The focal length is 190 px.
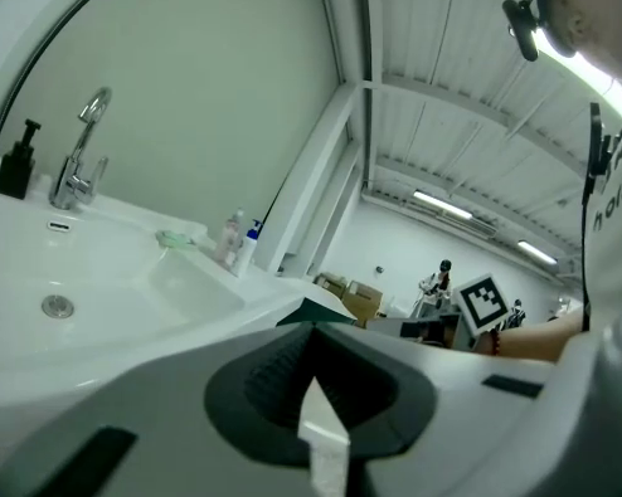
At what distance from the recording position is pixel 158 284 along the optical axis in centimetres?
41.3

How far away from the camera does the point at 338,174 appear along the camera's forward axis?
243.1 centimetres

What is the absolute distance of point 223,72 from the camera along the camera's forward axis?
23.45 inches

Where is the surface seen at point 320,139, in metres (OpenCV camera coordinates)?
(0.080, -0.953, 1.490)

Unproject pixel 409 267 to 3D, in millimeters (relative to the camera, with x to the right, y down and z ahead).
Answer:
(2135, 436, 3846)

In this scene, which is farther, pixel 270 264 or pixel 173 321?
pixel 270 264

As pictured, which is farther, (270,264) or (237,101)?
(270,264)

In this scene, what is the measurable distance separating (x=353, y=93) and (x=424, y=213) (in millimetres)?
3076

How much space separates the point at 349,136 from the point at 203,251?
259.3 cm

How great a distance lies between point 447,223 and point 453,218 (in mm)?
168

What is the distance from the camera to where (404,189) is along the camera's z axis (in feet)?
11.62

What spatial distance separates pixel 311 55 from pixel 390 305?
4.24 m

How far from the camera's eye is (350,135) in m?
2.37

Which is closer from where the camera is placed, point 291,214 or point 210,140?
point 210,140

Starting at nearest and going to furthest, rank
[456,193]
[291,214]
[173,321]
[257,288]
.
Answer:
[173,321], [257,288], [291,214], [456,193]

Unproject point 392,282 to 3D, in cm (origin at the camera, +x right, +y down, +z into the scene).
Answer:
(174.8, 75.6, 391.4)

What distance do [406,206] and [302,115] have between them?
130.24 inches

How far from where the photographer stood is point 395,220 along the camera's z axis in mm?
3962

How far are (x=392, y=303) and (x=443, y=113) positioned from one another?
356.8cm

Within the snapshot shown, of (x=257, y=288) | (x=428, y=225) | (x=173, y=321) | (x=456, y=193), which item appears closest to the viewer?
(x=173, y=321)

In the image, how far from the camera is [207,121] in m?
0.68

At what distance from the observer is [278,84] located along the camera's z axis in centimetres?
91.0

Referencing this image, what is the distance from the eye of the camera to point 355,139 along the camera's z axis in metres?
2.42
